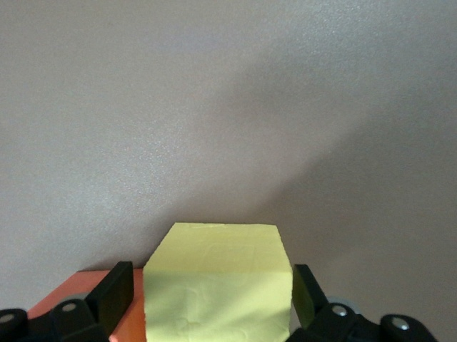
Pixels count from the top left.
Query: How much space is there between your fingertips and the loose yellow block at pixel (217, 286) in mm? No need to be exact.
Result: 50 mm.
